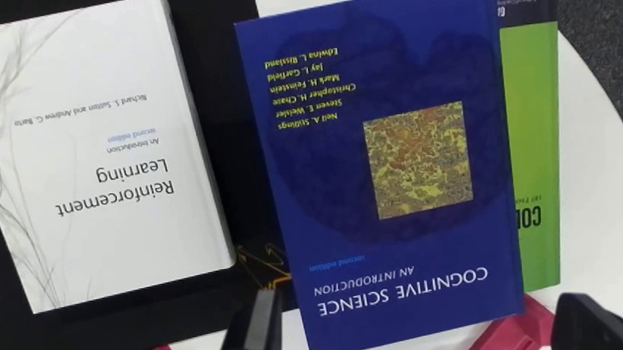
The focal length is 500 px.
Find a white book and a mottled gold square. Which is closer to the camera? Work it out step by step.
White book: pixel (66, 83), depth ≈ 41.2 cm
Mottled gold square: pixel (417, 139), depth ≈ 37.3 cm
Compare the depths: 37.3 < 41.2
Closer to the camera: mottled gold square
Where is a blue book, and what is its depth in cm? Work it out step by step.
Pixel: (374, 81)
Endpoints: (274, 192), (507, 142)
Apparent span = √((507 − 274)² + (192 − 142)²) = 238 px
Physical span ≈ 18.2 cm
Distance from the camera = focal length × physical span / apparent span = 500 × 18.2 / 238 = 38.2 cm
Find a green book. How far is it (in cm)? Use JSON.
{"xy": [527, 72], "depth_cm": 40.6}
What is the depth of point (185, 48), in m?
0.45
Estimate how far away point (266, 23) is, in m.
0.34
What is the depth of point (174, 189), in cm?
44.4
